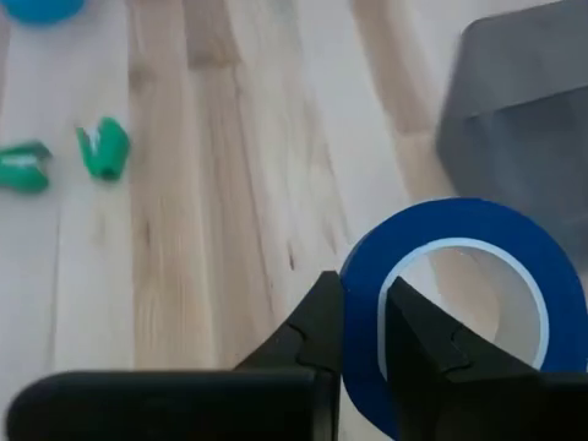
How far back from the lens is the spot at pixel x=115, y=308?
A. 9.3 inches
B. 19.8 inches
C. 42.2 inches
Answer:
A.
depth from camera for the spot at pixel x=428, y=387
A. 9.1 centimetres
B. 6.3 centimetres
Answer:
B.
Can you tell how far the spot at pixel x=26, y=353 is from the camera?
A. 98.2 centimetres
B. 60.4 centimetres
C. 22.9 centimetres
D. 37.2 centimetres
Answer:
C.
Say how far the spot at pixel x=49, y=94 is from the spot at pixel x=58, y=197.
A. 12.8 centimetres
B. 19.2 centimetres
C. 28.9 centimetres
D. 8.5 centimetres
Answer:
D.
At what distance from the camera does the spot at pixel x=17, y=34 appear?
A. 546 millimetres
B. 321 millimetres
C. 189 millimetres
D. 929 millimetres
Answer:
B.
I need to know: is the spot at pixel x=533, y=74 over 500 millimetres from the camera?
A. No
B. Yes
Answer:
A.
